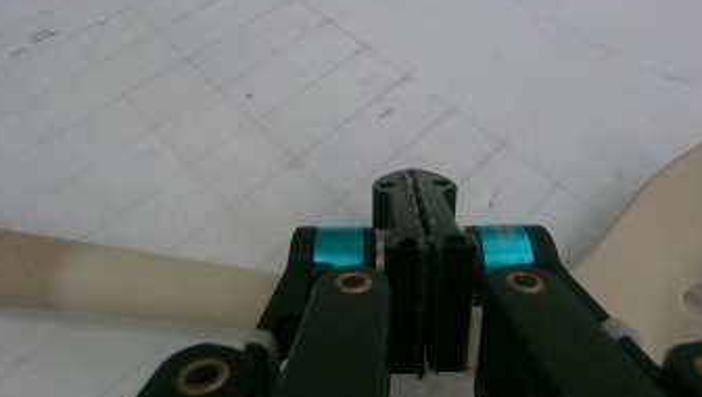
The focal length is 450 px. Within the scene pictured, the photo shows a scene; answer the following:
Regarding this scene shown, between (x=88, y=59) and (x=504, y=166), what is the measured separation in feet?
0.46

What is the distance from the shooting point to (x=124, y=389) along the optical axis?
103 mm

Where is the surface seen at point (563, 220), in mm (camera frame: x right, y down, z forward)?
(56, 6, 117)

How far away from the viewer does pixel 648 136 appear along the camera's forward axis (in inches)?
5.11

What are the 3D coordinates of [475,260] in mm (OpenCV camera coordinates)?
(21, 10, 76)

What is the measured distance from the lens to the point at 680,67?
5.65 inches

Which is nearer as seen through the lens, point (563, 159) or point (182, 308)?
point (182, 308)

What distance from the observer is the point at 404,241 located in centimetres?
7.8

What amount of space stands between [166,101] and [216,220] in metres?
0.05

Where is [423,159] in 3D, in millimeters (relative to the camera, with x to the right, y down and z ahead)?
(21, -11, 129)

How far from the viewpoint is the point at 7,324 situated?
111 mm

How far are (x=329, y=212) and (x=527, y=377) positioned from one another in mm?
72

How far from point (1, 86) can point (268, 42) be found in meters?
0.09

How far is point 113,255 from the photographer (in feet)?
0.38

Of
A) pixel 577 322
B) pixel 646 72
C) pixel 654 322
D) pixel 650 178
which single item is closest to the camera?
pixel 577 322

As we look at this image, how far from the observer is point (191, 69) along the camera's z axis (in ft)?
0.49

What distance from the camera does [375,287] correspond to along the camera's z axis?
0.07 m

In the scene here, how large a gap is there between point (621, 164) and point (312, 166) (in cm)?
8.7

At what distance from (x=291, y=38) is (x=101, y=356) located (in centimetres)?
11.1

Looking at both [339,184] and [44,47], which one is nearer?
[339,184]

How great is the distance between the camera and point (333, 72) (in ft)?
0.48

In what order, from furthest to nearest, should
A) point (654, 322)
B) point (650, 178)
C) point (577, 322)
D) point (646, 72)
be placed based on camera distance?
point (646, 72) > point (650, 178) > point (654, 322) > point (577, 322)

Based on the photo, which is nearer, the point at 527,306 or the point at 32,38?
the point at 527,306
